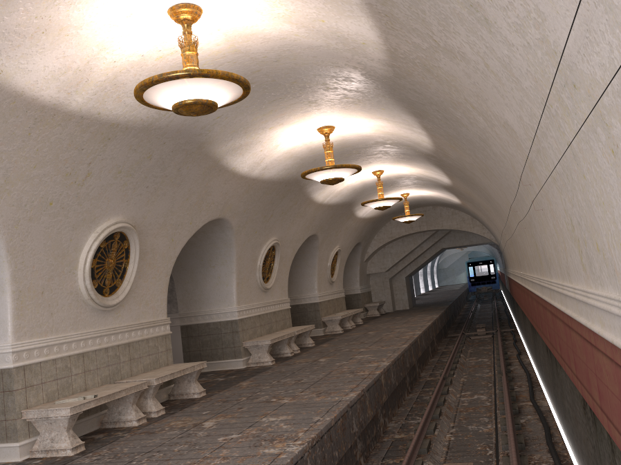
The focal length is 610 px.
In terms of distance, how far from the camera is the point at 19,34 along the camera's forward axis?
503 cm

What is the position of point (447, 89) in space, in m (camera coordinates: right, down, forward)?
(1.26, -1.32, 5.61)

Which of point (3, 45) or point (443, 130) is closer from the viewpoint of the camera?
point (3, 45)

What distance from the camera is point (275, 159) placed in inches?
429

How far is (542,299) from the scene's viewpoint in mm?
7724

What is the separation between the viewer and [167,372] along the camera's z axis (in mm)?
8628

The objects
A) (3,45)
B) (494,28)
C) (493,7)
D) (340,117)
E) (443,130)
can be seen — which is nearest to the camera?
(493,7)

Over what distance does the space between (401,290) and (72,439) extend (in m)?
20.9

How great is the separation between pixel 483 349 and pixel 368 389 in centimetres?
1166

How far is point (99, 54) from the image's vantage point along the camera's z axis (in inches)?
227

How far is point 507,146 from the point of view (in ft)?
17.3

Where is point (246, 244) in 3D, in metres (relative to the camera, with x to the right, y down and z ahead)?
(-1.30, 0.24, 12.56)

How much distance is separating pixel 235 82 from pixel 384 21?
1.34m

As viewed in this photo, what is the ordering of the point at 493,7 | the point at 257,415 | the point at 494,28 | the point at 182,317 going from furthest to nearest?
the point at 182,317 → the point at 257,415 → the point at 494,28 → the point at 493,7

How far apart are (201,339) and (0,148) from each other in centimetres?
734

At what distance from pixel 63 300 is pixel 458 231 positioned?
67.6 ft

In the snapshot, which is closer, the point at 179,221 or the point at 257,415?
the point at 257,415

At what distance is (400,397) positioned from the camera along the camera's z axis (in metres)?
11.8

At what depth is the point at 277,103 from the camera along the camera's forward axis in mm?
8469

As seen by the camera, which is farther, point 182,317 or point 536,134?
point 182,317

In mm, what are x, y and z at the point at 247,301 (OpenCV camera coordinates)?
(-1317, 1457, 12961)

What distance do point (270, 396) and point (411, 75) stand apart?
15.9ft

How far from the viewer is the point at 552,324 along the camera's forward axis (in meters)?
6.86
